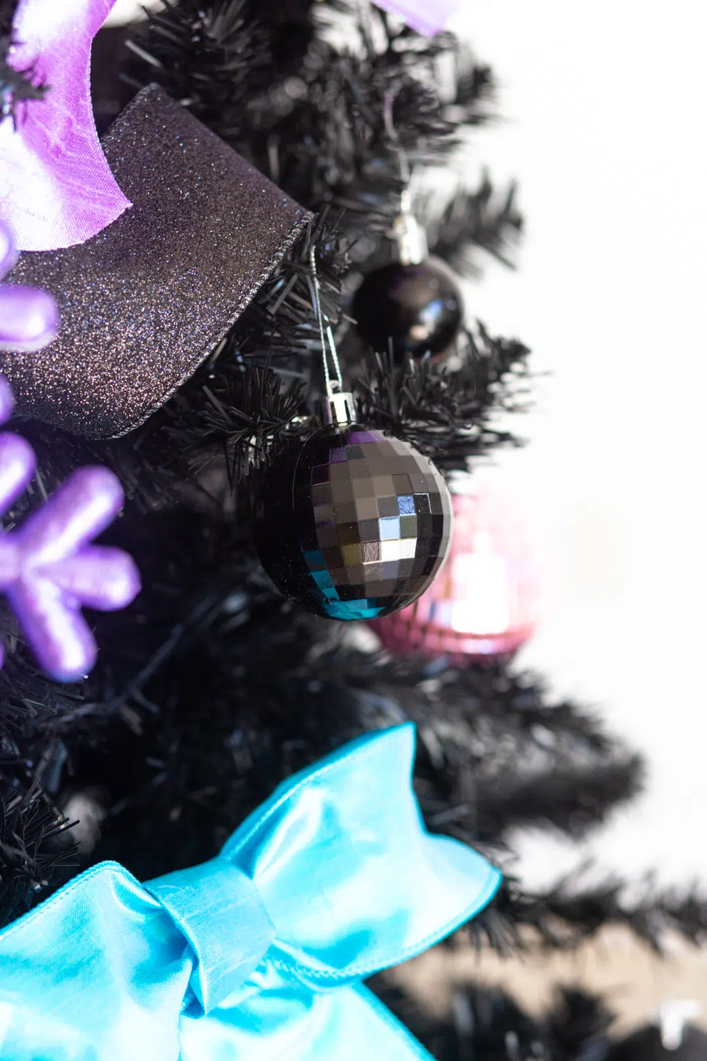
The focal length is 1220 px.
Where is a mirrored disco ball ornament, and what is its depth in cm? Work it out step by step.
Pixel: (353, 522)
Edges: (258, 518), (450, 528)
Span in the image = √((450 - 258)² + (528 - 518)²) = 192 px
Real span ≈ 5.3 cm
Depth = focal length · real span / span in the image = 1220 · 5.3 / 192 = 33.7 cm
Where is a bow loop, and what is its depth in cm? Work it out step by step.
Pixel: (355, 866)
Edges: (330, 758), (383, 968)
Span in the image = √((383 - 330)² + (968 - 758)²) = 217 px
Real span ≈ 6.7 cm
Depth = focal length · real span / span in the image = 1220 · 6.7 / 217 = 37.7 cm
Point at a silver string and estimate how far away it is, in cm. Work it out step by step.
Pixel: (325, 335)
Edges: (311, 244), (335, 393)
Span in the image = √((335 - 311)² + (393 - 244)²) = 151 px
Real span ≈ 4.5 cm
Depth = focal length · real span / span in the image = 1220 · 4.5 / 151 = 36.4 cm
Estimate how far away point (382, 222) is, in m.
0.44
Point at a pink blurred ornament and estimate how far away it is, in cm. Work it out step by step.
Pixel: (472, 589)
Edges: (428, 657), (517, 515)
Span in the image = √((517 - 428)² + (657 - 515)²) = 168 px
Real span ≈ 6.6 cm
Depth = focal length · real span / span in the image = 1220 · 6.6 / 168 = 47.9 cm
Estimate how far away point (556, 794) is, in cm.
60.8
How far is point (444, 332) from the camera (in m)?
0.43
